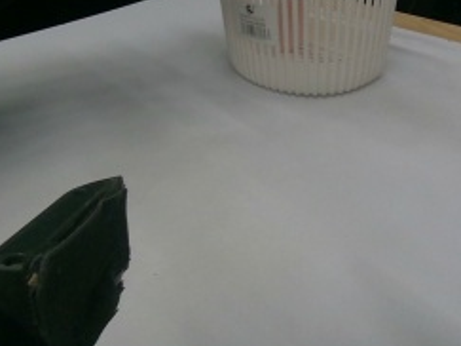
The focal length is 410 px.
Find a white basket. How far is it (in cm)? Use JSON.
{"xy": [306, 16], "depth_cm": 29.9}
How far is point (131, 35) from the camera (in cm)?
48.4
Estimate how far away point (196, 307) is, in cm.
19.6
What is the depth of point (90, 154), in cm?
30.0
